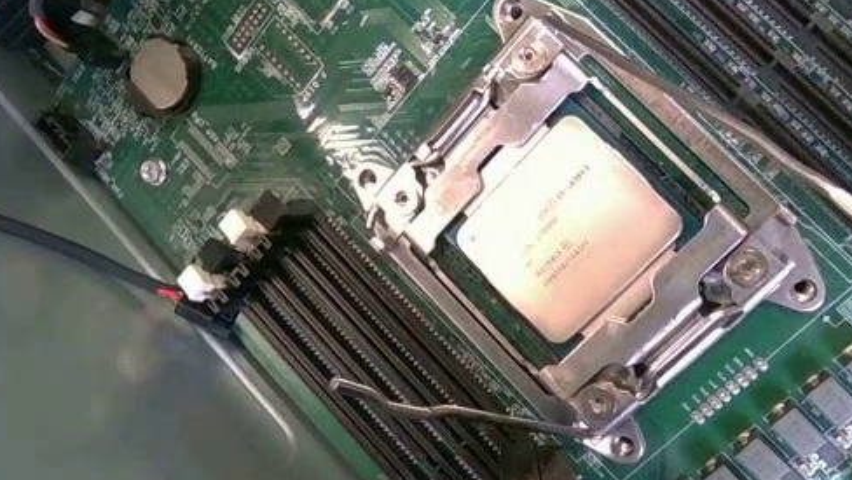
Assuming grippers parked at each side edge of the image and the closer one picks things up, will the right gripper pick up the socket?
yes

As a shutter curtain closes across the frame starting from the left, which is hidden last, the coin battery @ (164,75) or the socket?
the socket

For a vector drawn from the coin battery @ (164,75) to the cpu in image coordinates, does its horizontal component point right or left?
right

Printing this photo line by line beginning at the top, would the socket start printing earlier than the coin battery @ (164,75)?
no

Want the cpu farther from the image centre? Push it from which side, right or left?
left

